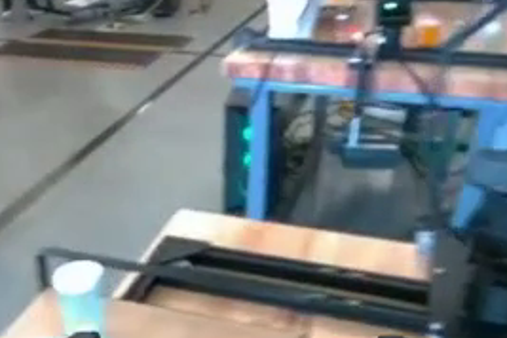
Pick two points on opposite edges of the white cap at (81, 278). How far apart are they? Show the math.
Real size ≈ 3.1 cm
Edge pixels: (52, 278), (101, 278)
Size in the image = 101 - 52 = 49 px
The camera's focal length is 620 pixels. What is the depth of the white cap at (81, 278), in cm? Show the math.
Depth = focal length · real size / size in the image = 620 · 3.1 / 49 = 39.2 cm
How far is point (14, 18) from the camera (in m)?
5.612
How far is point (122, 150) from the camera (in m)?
3.260
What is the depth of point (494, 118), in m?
1.442
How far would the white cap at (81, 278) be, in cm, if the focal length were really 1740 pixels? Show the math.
Depth = focal length · real size / size in the image = 1740 · 3.1 / 49 = 110.1 cm
